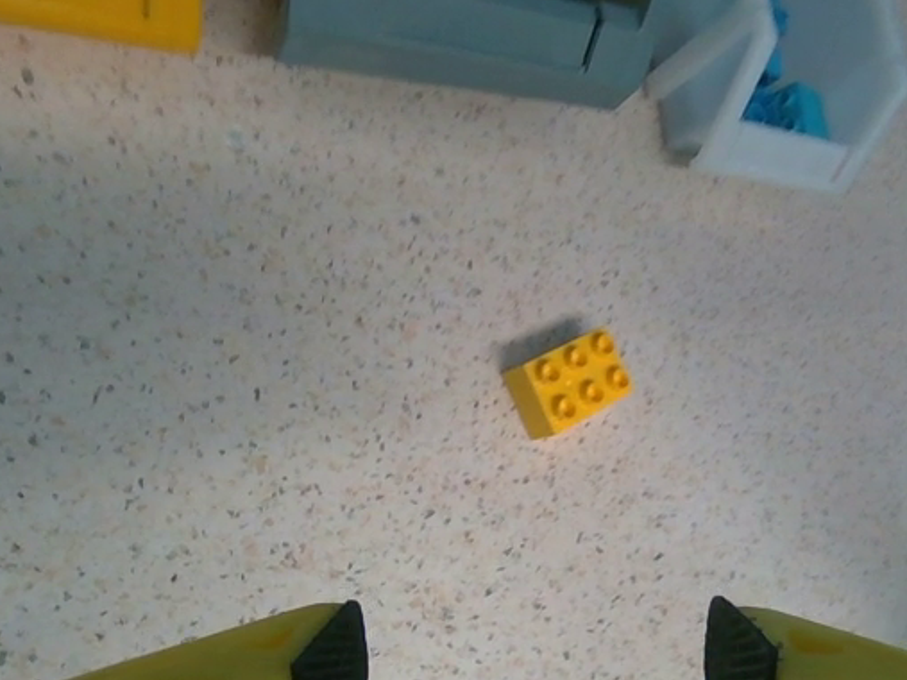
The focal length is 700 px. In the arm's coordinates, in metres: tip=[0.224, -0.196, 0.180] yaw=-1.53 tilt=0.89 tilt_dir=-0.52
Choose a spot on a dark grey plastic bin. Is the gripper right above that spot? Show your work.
Dark grey plastic bin: pixel (398, 18)
Going straight down, the gripper lands at: (262, 590)
Offset right in the image ≈ 0.015 m
Offset up in the image ≈ 0.193 m
Image right, in the arm's axes = (cos(yaw), sin(yaw)) = (cos(-1.53), sin(-1.53)) = (0.041, -0.999)
Image up, in the arm's axes = (-sin(yaw), cos(yaw)) = (0.999, 0.041)
Move = offset right × image right + offset up × image up = 0.015 × (0.041, -0.999) + 0.193 × (0.999, 0.041) = (0.193, -0.007) m
New position = tip + move = (0.224, -0.196) + (0.193, -0.007) = (0.417, -0.203) m
Distance to move = √(0.193² + (-0.007)²) = 0.193 m
Lined up (within 0.02 m)? 0.193 ≥ 0.02, so no
